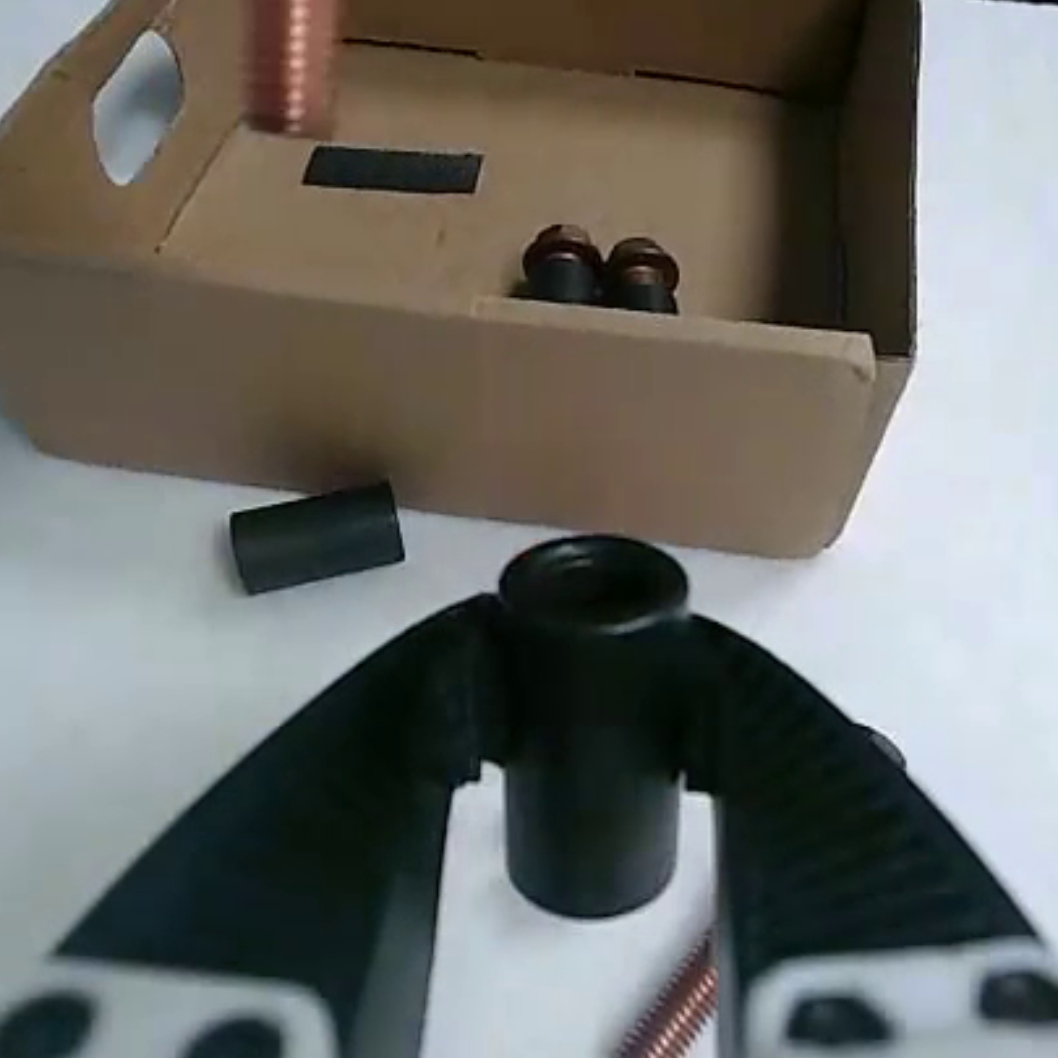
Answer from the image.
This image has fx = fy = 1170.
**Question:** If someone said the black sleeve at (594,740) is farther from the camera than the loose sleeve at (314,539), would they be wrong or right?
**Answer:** wrong

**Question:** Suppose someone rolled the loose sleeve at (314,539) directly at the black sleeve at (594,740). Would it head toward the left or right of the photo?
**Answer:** right

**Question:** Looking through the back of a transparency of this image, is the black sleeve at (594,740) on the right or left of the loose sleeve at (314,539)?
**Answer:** left

